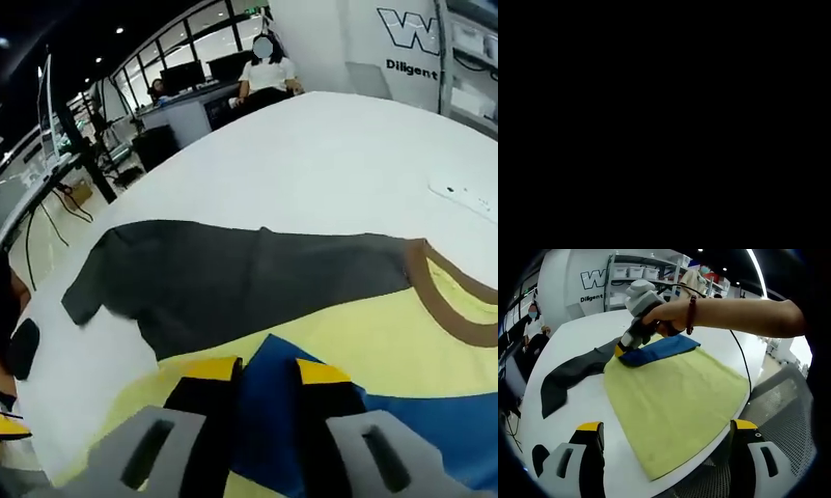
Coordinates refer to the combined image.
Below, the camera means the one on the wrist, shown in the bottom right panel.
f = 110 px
Let me know the depth of the blue sleeve seen at (659,348).
347 mm.
Estimate how far from the lens the white table seen at (576,337) is.
376 mm.
Camera-to-surface at (653,350) range?
335 mm.
Which of the surface at (707,358) or the yellow T-shirt seen at (675,399) is the shorter distance from the camera?
The yellow T-shirt seen at (675,399).
